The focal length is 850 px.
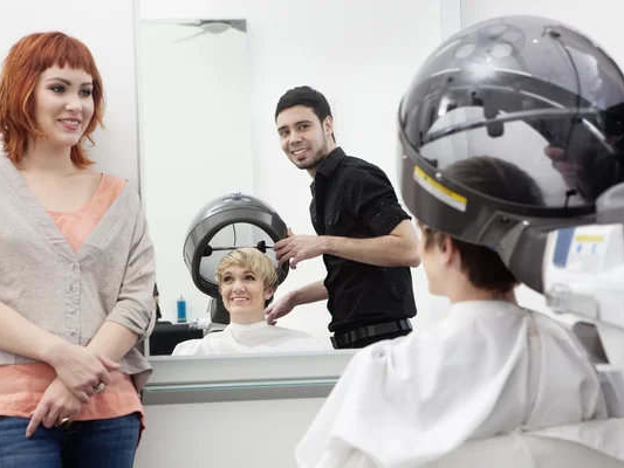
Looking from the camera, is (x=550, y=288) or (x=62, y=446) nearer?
(x=550, y=288)

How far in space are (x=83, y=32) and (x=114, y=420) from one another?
47.9 inches

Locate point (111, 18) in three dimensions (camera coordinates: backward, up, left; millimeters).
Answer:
(-2671, 681, 631)

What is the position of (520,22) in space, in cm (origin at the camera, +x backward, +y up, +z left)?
(-136, 34, -34)

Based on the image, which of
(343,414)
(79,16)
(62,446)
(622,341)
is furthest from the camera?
(79,16)

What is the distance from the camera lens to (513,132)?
1281mm

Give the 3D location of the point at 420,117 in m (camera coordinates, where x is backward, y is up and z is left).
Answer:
(-1.35, 0.19, -0.17)

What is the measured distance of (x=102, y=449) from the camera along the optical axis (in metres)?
2.20

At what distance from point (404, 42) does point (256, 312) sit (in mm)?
1032

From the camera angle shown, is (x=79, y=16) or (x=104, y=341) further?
(x=79, y=16)

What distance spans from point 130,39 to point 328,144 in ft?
2.35

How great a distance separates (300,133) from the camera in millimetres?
2803

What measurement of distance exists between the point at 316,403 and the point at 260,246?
53 cm

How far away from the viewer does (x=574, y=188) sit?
4.20 feet

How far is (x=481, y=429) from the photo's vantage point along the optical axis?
1.28 meters

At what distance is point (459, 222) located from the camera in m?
1.30

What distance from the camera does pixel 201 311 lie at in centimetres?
271

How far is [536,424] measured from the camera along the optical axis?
4.27ft

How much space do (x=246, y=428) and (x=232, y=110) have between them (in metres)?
1.02

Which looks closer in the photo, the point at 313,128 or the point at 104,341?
the point at 104,341

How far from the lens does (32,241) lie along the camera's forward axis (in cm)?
220

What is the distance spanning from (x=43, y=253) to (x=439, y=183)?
1.27 m

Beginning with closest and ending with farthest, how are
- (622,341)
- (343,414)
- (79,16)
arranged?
(622,341)
(343,414)
(79,16)
